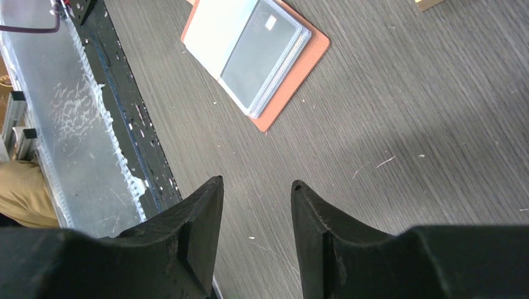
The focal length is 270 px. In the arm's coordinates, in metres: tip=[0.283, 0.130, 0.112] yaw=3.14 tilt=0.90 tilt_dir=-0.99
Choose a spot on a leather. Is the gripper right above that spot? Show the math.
Leather: at (316, 47)
Where the gripper would land: (326, 157)
Offset right in the picture ≈ -0.010 m
Offset up in the picture ≈ 0.093 m
Picture right, in the arm's axes = (cos(yaw), sin(yaw)) = (cos(3.14), sin(3.14)) = (-1.000, 0.002)
Picture up, in the arm's axes = (-sin(yaw), cos(yaw)) = (-0.002, -1.000)
Move = offset right × picture right + offset up × picture up = -0.010 × (-1.000, 0.002) + 0.093 × (-0.002, -1.000) = (0.010, -0.093) m
New position = tip + move = (0.283, 0.130) + (0.010, -0.093) = (0.293, 0.037) m
Distance to move = √(0.010² + (-0.093)²) = 0.094 m
Lined up (within 0.02 m)? 0.094 ≥ 0.02, so no
